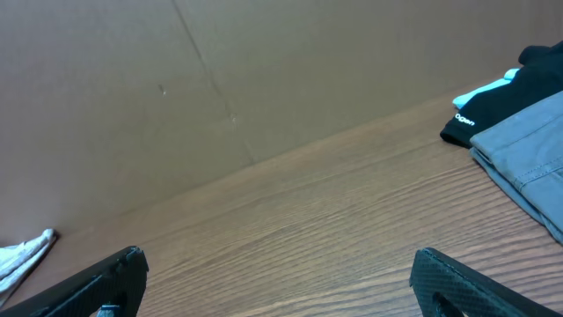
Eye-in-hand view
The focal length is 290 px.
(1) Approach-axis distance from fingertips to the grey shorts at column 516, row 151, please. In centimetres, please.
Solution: Roughly 21.9 cm.
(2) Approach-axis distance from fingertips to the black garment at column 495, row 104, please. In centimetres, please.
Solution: Roughly 32.4 cm.
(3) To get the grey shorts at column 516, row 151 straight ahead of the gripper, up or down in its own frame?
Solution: Shift down.
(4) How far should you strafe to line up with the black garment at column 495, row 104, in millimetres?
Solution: Looks like 303 mm right.
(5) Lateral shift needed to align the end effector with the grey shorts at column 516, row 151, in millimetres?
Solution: Probably 263 mm right.
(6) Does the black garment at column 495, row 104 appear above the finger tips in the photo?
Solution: Yes.
